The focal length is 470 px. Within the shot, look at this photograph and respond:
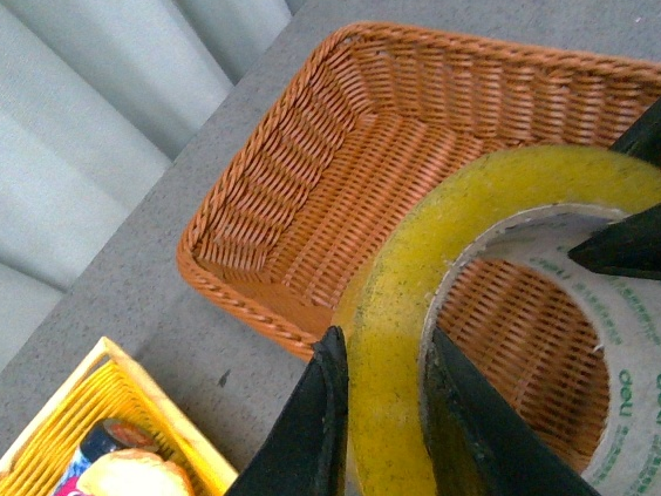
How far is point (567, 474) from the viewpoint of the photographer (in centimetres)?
6.1

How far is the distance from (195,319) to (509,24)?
1.174 feet

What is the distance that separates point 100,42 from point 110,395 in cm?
29.9

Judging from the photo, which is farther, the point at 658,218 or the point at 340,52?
the point at 340,52

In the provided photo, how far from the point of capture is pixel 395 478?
83 mm

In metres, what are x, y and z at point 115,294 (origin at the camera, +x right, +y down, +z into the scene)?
(-0.191, 0.042, 0.416)

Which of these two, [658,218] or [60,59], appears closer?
[658,218]

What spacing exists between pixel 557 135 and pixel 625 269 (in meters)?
0.225

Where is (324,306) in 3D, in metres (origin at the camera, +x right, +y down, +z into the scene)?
(-0.004, 0.040, 0.321)

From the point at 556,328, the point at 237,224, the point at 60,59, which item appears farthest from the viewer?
the point at 60,59

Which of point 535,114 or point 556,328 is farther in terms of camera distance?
point 535,114

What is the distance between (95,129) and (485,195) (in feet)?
1.340

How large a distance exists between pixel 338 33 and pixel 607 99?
0.646 feet

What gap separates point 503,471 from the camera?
0.063 meters

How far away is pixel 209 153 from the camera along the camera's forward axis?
0.464 metres

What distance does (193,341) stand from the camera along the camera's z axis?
359 millimetres

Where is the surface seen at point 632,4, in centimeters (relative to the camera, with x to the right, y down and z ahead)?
(23.2, -18.7, 35.8)

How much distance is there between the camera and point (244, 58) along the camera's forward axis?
0.525m

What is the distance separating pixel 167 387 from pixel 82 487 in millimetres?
98

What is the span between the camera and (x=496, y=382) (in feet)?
0.847

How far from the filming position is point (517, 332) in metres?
0.265

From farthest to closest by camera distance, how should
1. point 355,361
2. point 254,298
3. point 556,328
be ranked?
point 254,298
point 556,328
point 355,361

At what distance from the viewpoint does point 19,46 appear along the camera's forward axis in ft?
1.167
